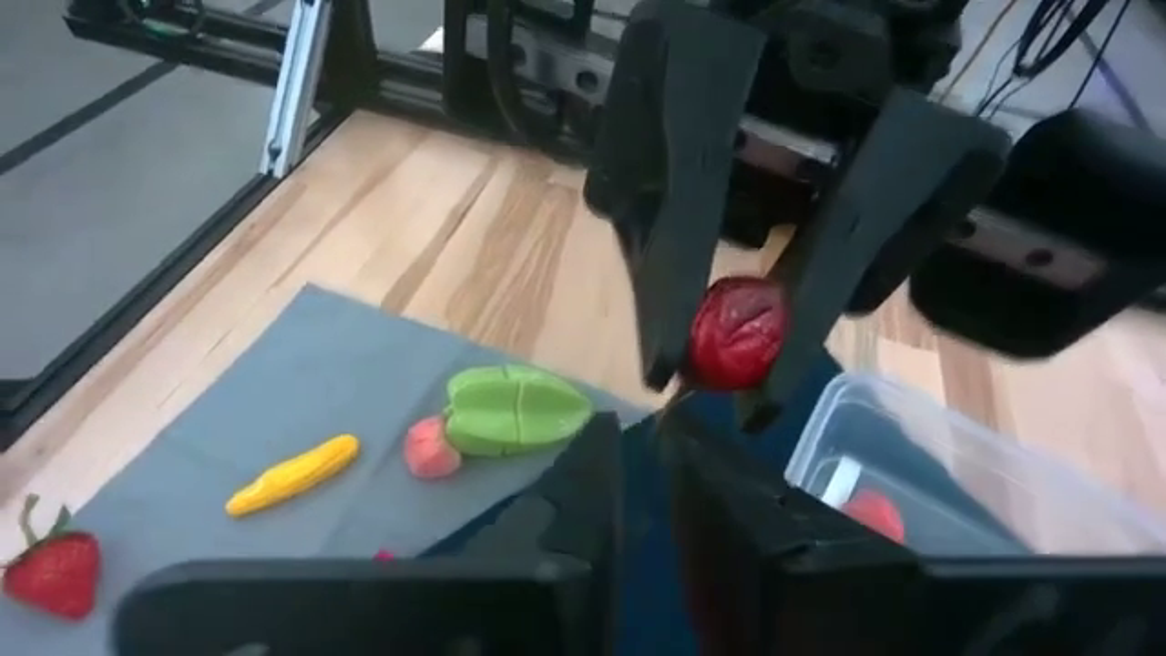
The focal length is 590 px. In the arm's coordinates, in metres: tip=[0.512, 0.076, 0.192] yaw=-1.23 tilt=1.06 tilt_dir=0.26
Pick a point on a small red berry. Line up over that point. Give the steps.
Small red berry: at (738, 332)
Going straight down, the gripper lands: below the image
Error right in the image ≈ 0.013 m
Error up in the image ≈ 0.011 m
Image right, in the arm's axes = (cos(yaw), sin(yaw)) = (cos(-1.23), sin(-1.23)) = (0.334, -0.942)
Image up, in the arm's axes = (-sin(yaw), cos(yaw)) = (0.942, 0.334)
Move = error right * image right + error up * image up = 0.013 * (0.334, -0.942) + 0.011 * (0.942, 0.334) = (0.015, -0.009) m
Target = tip + move = (0.512, 0.076) + (0.015, -0.009) = (0.527, 0.067) m
Distance to move = sqrt(0.015^2 + (-0.009)^2) = 0.017 m
Lined up before moving (within 0.02 m)? 0.017 < 0.02, so yes
